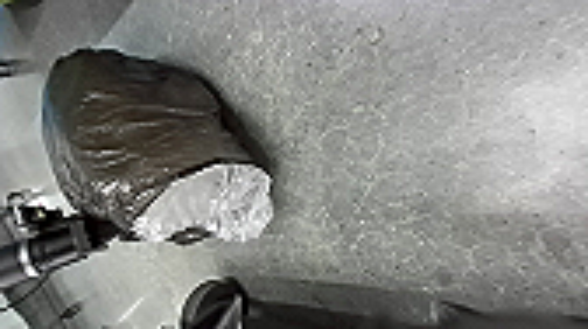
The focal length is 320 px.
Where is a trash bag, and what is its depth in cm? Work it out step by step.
Pixel: (138, 138)
Edges: (47, 145), (243, 145)
Apparent size = 243 - 47 = 196 px
Actual size ≈ 25.4 cm
Depth = focal length · actual size / apparent size = 320 · 25.4 / 196 = 41.5 cm
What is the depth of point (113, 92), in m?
0.390
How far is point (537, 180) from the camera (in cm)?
29.8
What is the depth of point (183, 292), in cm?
86.8
